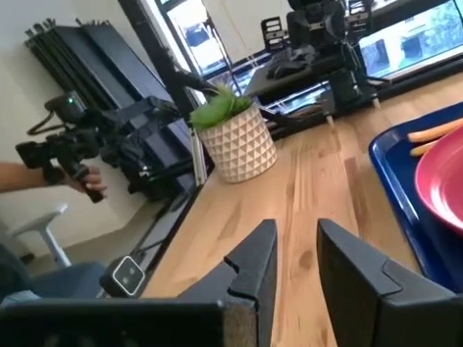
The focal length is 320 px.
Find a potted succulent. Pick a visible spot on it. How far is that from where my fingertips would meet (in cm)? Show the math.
Where the fingertips would meet: pixel (301, 231), depth ≈ 10.9 cm
Potted succulent: pixel (228, 121), depth ≈ 59.2 cm
Forward = object depth - fingertip depth = 59.2 - 10.9 = 48.3 cm
Right of the fingertips ≈ -9.0 cm
Down from the fingertips ≈ -12.4 cm
Total distance = √(forward² + right² + down²) = √(48.3² + (-9.0)² + (-12.4)²) = 50.7 cm
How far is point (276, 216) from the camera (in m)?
0.487
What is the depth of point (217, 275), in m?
0.066
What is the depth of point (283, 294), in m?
0.343
